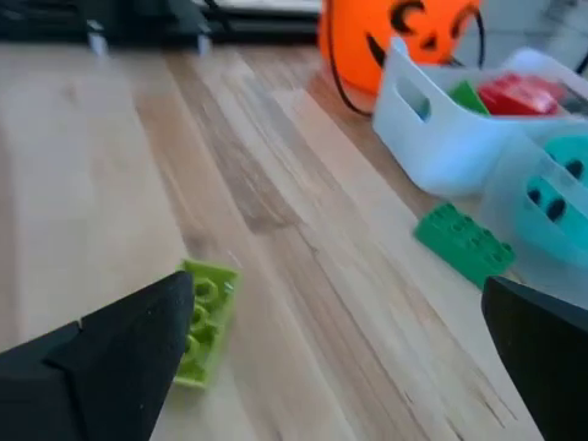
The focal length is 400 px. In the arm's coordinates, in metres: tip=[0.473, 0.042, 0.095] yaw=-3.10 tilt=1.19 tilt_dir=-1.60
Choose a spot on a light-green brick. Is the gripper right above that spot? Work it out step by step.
Light-green brick: at (205, 321)
Spot straight below the gripper: (284, 432)
Gap right in the image ≈ -0.043 m
Gap up in the image ≈ 0.039 m
Image right, in the arm's axes = (cos(yaw), sin(yaw)) = (cos(-3.10), sin(-3.10)) = (-0.999, -0.042)
Image up, in the arm's axes = (-sin(yaw), cos(yaw)) = (0.042, -0.999)
Move = gap right × image right + gap up × image up = -0.043 × (-0.999, -0.042) + 0.039 × (0.042, -0.999) = (0.045, -0.037) m
Goal = tip + move = (0.473, 0.042) + (0.045, -0.037) = (0.518, 0.005) m
Distance to move = √(0.045² + (-0.037)²) = 0.058 m
Lined up (within 0.02 m)? 0.058 ≥ 0.02, so no
